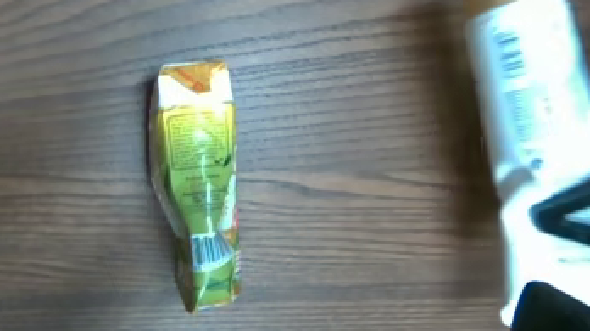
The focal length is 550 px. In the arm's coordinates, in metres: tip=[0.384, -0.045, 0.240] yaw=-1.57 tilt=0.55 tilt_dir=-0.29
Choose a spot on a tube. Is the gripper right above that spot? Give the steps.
Tube: pixel (545, 126)
Going straight down, the gripper lands at: (145, 201)
Offset right in the picture ≈ 0.208 m
Offset up in the picture ≈ 0.047 m
Picture right, in the arm's axes = (cos(yaw), sin(yaw)) = (cos(-1.57), sin(-1.57)) = (0.001, -1.000)
Picture up, in the arm's axes = (-sin(yaw), cos(yaw)) = (1.000, 0.001)
Move = offset right × picture right + offset up × picture up = 0.208 × (0.001, -1.000) + 0.047 × (1.000, 0.001) = (0.047, -0.208) m
Goal = tip + move = (0.384, -0.045) + (0.047, -0.208) = (0.431, -0.253) m
Distance to move = √(0.047² + (-0.208)²) = 0.213 m
Lined up (within 0.02 m)? 0.213 ≥ 0.02, so no
